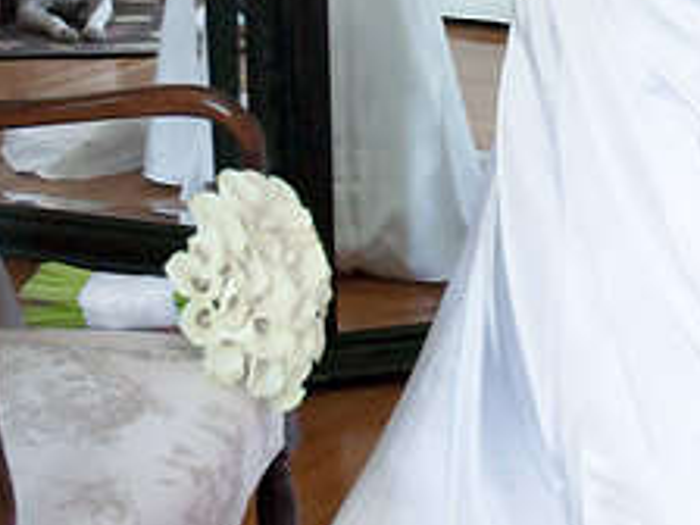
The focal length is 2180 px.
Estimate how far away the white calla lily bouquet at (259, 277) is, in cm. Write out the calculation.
Endpoints: (251, 169), (252, 400)
Real size ≈ 24.9 cm
Size in pixels = √((252 - 251)² + (400 - 169)²) = 231 px
Depth = focal length × real size / size in pixels = 2180 × 24.9 / 231 = 235.0 cm
